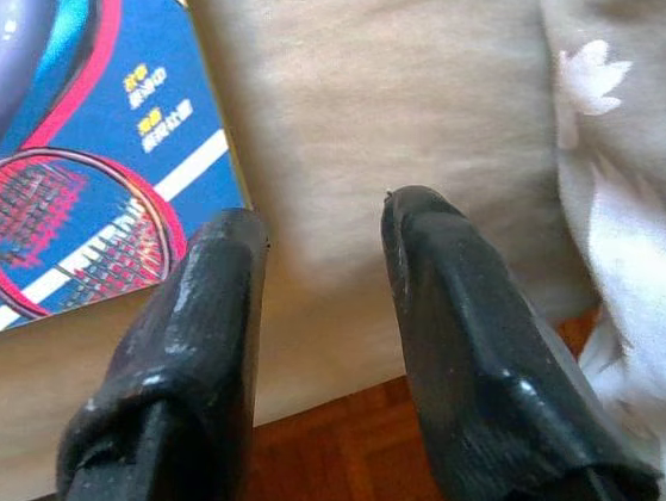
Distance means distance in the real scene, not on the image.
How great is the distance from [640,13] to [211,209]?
0.103 meters

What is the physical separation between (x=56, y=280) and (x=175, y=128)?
0.172 ft

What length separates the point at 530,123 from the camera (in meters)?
0.130

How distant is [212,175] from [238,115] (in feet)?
0.062

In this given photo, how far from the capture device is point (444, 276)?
69 mm

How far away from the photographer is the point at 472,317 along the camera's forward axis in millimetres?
62

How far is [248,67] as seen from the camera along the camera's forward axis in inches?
4.94

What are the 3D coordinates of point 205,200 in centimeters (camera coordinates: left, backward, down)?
(3.4, -12.3, -1.3)

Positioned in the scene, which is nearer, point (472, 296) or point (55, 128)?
point (472, 296)

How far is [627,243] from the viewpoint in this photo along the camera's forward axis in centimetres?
10.8

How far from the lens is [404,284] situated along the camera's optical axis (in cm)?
9.9

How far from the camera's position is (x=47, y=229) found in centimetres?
12.2

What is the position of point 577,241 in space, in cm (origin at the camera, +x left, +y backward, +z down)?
(-6.1, -12.0, -0.2)

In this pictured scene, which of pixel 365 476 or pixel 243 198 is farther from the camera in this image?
pixel 365 476

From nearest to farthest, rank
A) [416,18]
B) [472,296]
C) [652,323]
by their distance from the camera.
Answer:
[472,296]
[652,323]
[416,18]

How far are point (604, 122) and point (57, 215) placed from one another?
0.135 metres

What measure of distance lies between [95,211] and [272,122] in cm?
5.3

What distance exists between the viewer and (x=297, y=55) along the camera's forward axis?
126 millimetres

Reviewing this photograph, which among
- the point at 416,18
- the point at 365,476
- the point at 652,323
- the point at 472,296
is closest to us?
the point at 472,296

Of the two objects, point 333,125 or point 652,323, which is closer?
point 652,323

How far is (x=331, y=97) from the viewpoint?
0.128m

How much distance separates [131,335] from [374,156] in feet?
0.282

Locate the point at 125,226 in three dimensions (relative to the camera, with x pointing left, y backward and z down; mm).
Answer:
(56, -124, -7)
